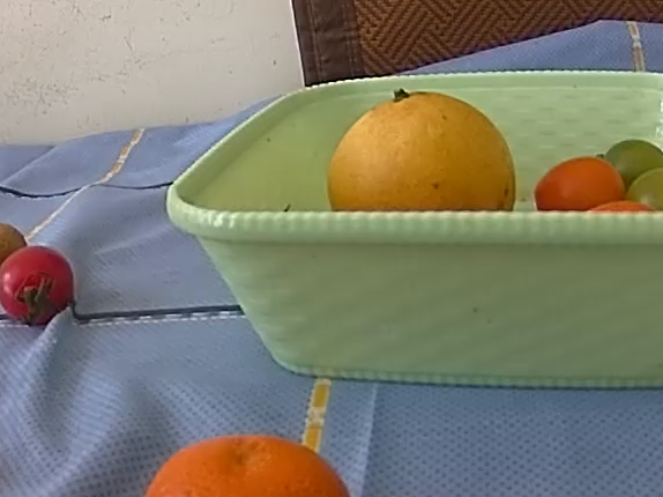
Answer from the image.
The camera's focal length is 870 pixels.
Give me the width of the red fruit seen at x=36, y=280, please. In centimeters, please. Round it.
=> 3
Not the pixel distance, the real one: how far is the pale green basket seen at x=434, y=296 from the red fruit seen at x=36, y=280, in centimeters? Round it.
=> 14
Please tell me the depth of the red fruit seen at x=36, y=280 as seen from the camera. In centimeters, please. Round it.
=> 29
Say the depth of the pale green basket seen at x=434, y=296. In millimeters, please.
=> 204
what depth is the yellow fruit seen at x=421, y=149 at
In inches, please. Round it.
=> 10
